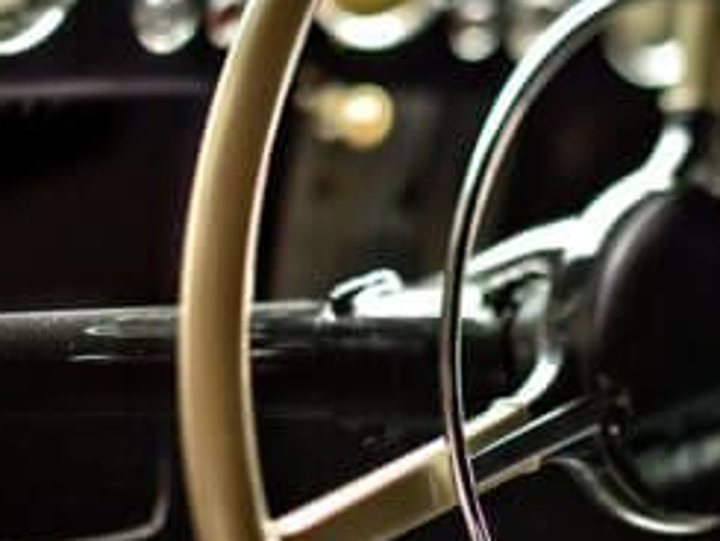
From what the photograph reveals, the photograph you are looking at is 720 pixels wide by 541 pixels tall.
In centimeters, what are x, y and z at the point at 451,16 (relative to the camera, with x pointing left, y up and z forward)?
(-5, 15, 124)

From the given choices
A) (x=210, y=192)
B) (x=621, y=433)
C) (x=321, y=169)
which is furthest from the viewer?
(x=321, y=169)

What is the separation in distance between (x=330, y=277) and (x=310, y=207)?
0.12 meters

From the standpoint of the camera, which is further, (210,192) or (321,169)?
(321,169)

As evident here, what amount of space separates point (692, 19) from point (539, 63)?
0.14m

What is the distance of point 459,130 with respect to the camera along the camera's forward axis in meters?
1.17

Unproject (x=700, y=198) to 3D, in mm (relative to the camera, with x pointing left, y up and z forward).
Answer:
(-158, 34, 998)

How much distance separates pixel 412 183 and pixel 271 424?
10.2 inches

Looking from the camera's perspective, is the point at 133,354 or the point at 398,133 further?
the point at 398,133

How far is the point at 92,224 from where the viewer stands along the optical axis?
105cm

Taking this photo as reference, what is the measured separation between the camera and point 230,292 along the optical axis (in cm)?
81

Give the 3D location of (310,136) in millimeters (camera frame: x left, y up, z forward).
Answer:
(27, 72, 1141)

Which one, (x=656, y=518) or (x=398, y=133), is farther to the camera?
(x=398, y=133)

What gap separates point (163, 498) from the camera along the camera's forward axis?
3.40 feet

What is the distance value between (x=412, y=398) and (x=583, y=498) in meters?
0.12

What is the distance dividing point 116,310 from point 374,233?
0.57 feet

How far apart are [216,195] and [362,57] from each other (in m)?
0.40

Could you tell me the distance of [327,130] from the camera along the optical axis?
3.78 feet

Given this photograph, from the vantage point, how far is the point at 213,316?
31.8 inches

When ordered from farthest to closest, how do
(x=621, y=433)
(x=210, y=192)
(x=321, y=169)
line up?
(x=321, y=169), (x=621, y=433), (x=210, y=192)

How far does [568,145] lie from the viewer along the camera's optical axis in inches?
46.5

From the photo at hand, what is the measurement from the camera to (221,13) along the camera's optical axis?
1.12 metres

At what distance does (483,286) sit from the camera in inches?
37.3
